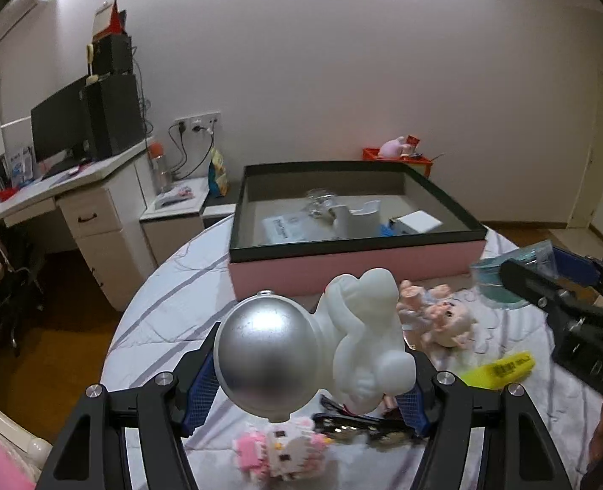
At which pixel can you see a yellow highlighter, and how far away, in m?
(499, 369), 0.149 m

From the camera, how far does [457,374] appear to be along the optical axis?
16.7 cm

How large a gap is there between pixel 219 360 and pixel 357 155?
142.1 centimetres

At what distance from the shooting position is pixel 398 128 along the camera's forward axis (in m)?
1.280

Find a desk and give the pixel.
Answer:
(67, 199)

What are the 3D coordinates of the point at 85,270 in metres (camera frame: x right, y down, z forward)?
(-1.523, 0.154, 1.366)

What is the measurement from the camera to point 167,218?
101.1cm

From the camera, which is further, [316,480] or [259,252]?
[259,252]

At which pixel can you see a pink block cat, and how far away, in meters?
(279, 445), 0.115 meters

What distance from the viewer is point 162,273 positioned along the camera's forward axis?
0.904ft

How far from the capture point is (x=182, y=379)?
69 millimetres

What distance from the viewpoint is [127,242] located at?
2.932 ft

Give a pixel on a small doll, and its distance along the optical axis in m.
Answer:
[440, 322], 0.186 m

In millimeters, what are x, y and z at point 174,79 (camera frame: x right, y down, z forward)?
(-631, -833, 999)

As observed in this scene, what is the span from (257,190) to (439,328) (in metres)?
0.331

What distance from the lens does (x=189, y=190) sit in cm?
110.2

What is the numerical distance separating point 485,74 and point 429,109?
0.553m

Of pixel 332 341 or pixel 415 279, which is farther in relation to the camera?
pixel 415 279

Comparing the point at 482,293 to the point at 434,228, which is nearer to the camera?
the point at 482,293

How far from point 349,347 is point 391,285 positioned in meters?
0.024

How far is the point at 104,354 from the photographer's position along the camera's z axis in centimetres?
87.7
